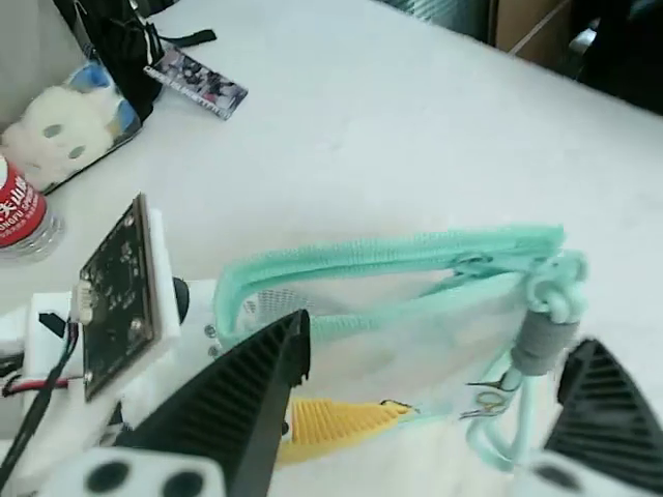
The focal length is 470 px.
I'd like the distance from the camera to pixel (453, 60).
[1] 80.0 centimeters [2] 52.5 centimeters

2

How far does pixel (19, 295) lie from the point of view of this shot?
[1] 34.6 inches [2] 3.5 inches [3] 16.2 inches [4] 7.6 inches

3

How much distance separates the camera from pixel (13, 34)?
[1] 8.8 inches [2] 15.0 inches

2

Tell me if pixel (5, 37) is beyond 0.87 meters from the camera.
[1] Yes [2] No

2

